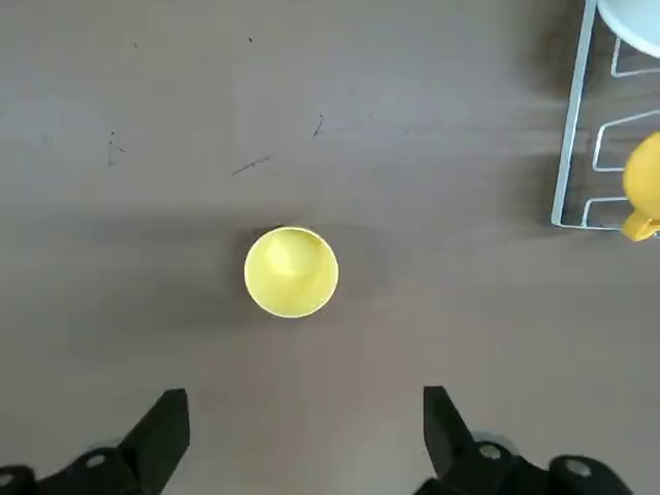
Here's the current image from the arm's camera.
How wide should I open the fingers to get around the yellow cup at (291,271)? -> 78 mm
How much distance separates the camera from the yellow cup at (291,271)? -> 382 mm
